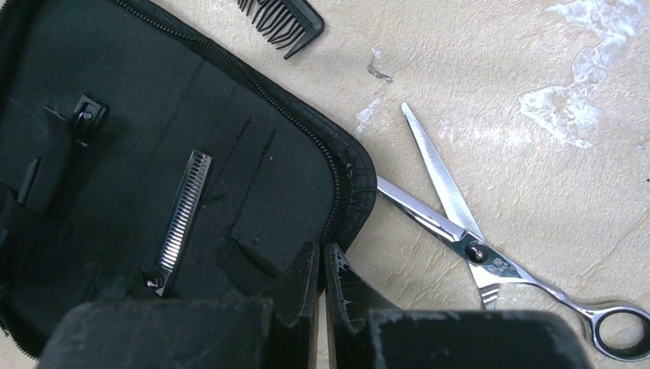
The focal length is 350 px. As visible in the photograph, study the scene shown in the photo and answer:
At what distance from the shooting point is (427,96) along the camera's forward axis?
153 mm

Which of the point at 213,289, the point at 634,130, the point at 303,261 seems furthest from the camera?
the point at 213,289

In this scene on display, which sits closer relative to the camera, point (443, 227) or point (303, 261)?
point (303, 261)

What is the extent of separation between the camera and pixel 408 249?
163 mm

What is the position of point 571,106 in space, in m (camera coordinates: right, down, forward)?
(0.101, -0.032, 0.142)

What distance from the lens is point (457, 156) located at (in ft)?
0.503

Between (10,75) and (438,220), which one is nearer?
(438,220)

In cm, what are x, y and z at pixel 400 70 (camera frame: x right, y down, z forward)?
(3.3, -5.0, 15.5)

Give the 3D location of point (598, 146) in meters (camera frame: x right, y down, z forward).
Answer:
(0.112, -0.016, 0.141)

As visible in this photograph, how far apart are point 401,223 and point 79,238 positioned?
0.554 ft

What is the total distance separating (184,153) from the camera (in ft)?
0.563

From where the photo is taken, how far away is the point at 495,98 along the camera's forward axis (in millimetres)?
148

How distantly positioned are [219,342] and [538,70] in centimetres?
16.0

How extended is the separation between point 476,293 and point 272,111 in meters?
0.124

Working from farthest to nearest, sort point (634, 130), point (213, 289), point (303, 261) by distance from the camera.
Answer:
point (213, 289) > point (634, 130) > point (303, 261)

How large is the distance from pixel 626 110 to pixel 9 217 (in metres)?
0.289

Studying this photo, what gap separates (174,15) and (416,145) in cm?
13.4

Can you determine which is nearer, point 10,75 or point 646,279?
point 646,279

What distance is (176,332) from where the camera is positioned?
3.1cm

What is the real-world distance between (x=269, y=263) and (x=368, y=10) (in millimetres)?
121

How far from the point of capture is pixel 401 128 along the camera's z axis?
157 mm

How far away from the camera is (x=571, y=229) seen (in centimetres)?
14.7

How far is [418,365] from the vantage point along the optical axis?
1.14 inches
